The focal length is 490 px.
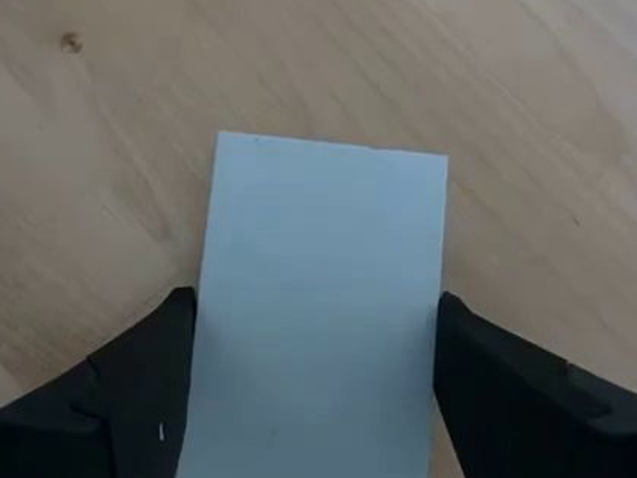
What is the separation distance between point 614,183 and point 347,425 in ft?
0.251

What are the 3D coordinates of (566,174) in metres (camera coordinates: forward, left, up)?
(0.111, -0.052, 0.014)

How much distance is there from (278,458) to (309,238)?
0.144 ft

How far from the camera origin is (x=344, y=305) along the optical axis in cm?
10.1

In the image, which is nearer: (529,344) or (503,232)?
(529,344)

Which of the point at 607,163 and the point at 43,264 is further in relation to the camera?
the point at 607,163

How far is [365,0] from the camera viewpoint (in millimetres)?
106

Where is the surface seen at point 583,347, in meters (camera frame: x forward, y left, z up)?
(0.109, -0.054, -0.023)

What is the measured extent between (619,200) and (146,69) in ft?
0.339

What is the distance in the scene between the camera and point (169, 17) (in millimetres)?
99

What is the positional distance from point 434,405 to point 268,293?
40 mm

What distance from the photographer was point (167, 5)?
9.9cm

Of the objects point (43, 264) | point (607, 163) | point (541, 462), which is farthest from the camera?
point (607, 163)

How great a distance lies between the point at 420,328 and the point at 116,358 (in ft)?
0.193

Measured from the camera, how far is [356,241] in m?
0.102

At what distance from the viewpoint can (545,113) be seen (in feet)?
0.366

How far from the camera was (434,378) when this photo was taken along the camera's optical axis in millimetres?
101

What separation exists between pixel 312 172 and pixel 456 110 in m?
0.034

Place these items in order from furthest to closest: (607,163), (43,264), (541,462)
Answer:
(607,163) → (43,264) → (541,462)

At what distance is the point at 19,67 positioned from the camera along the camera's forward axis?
0.305 feet

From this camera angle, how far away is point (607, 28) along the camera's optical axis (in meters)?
0.115

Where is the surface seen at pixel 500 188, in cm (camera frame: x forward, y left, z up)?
(10.9, -3.8, 1.1)
